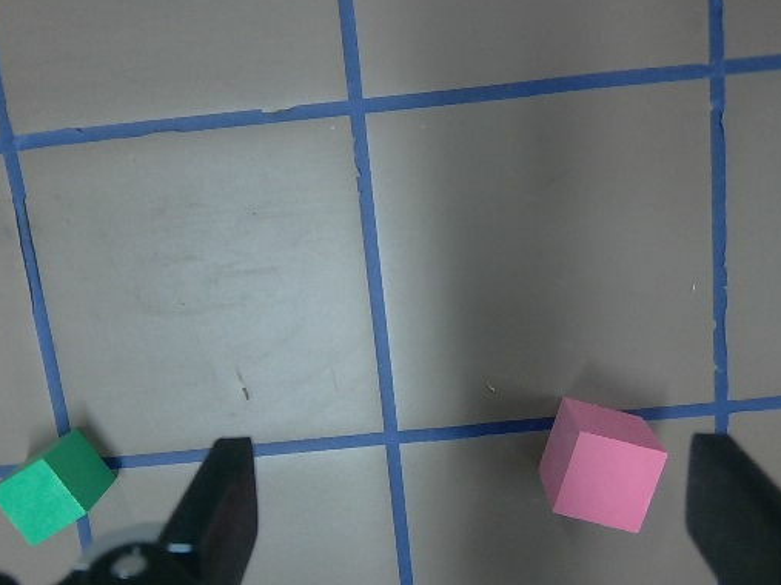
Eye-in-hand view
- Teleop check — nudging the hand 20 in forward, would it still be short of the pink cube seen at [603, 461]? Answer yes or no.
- no
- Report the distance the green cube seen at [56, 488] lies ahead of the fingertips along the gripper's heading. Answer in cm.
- approx. 28.1 cm
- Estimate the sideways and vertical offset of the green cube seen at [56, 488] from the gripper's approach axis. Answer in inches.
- 10.1 in left, 6.5 in down
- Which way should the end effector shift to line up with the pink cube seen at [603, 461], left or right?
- right
